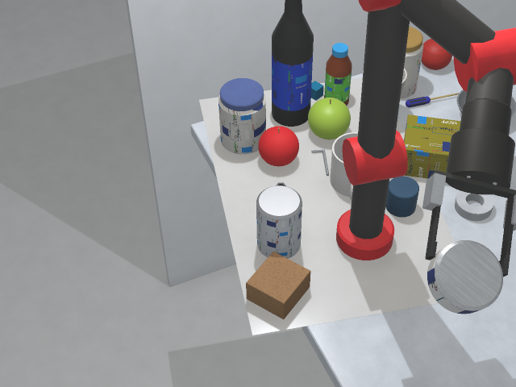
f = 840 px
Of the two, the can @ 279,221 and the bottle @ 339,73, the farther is the bottle.
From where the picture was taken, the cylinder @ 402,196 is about 1.44m away.
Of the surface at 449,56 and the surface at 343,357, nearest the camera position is the surface at 343,357.
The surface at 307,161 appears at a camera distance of 1.57m.
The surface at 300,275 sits 1.33m from the camera.
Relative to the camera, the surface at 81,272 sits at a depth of 2.58m.
